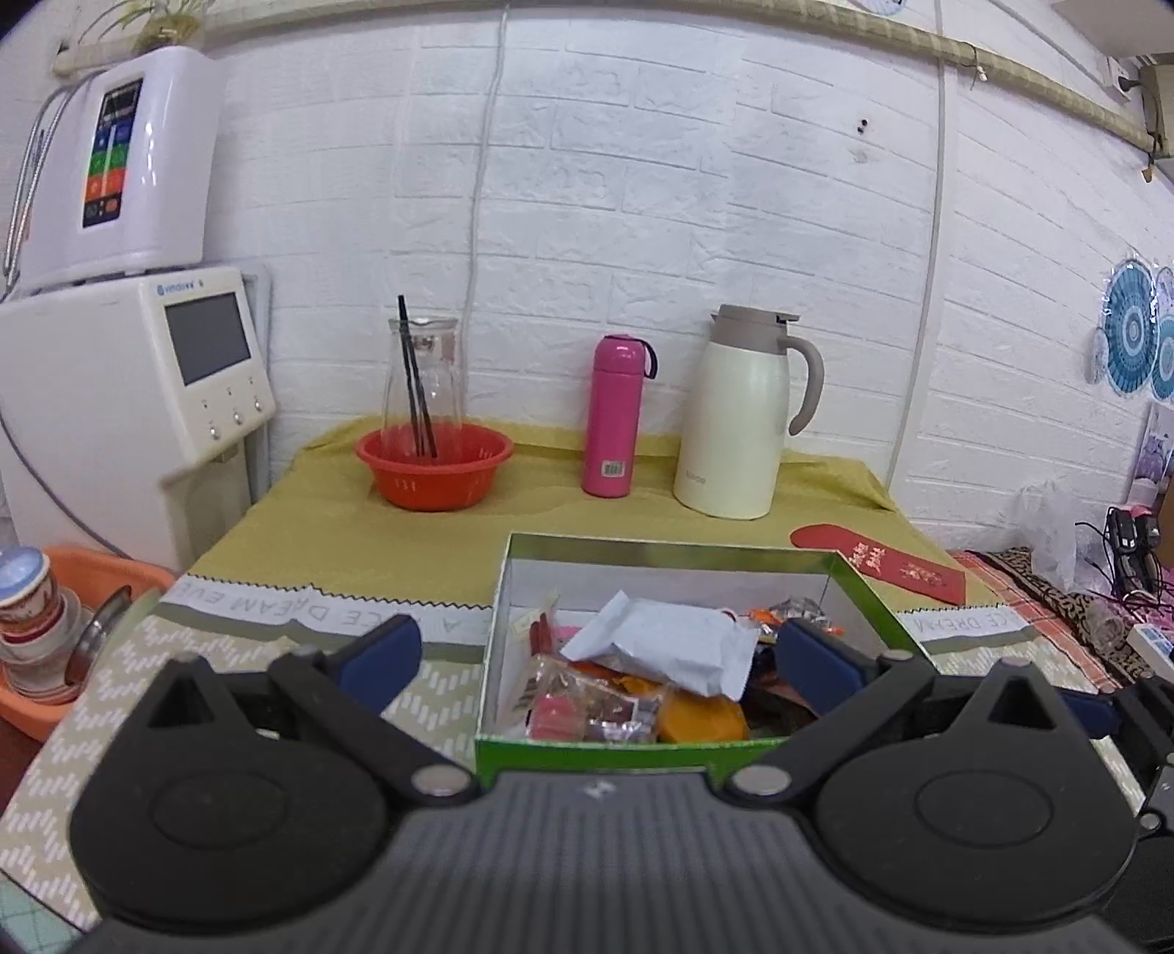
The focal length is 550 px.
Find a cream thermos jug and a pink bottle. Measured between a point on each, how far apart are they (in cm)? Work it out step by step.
Cream thermos jug: at (735, 412), depth ~ 63.7 cm
Pink bottle: at (617, 376), depth ~ 64.8 cm
Difference in the image plane ~ 14.7 cm
Depth difference = 64.8 - 63.7 = 1.1 cm
Total distance = sqrt(difference in the image plane**2 + depth difference**2) = sqrt(14.7**2 + 1.1**2) = 14.7 cm
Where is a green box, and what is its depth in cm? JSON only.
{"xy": [585, 571], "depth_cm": 42.7}
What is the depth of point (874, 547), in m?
0.624
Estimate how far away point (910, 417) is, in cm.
77.6
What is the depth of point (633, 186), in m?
0.631
